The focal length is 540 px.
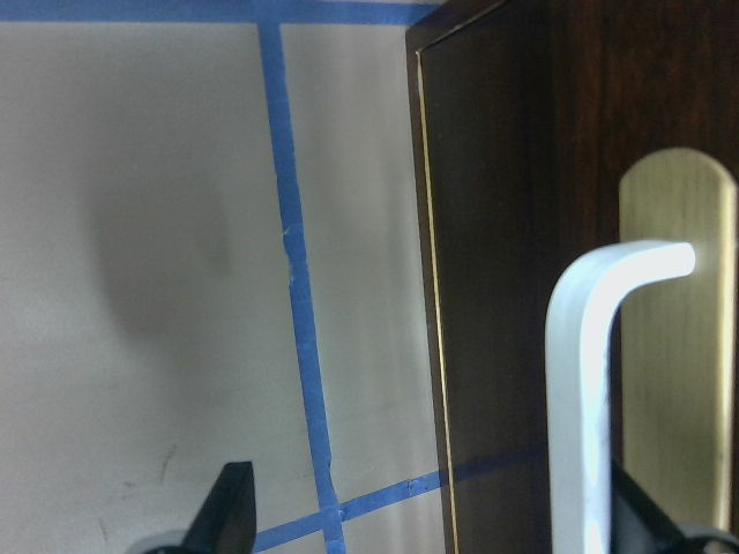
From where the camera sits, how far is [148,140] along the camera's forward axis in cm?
22.8

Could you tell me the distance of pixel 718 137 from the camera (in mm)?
132

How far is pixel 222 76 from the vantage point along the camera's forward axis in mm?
235

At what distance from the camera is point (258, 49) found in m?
0.238

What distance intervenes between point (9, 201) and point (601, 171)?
0.220m

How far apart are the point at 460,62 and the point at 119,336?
0.190 meters

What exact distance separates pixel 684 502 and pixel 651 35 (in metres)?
0.130

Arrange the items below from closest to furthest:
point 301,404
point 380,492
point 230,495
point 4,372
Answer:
point 230,495 < point 4,372 < point 301,404 < point 380,492

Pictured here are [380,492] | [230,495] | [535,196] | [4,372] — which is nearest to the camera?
[230,495]

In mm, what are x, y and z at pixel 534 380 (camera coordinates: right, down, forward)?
(62, 42, 215)

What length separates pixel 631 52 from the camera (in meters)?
0.150

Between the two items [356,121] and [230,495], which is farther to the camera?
[356,121]

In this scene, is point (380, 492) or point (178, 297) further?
point (380, 492)

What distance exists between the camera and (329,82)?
253 millimetres

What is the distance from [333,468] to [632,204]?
208 mm

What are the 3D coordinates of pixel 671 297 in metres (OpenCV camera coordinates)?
(0.080, 0.006, 0.147)

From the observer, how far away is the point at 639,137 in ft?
0.499

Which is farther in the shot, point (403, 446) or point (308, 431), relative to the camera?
point (403, 446)

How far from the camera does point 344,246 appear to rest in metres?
0.270

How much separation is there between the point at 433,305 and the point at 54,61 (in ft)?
0.657

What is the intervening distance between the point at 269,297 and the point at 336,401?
2.67 inches

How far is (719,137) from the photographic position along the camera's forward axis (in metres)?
0.132

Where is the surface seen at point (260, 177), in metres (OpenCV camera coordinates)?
(-0.055, -0.045, 0.249)
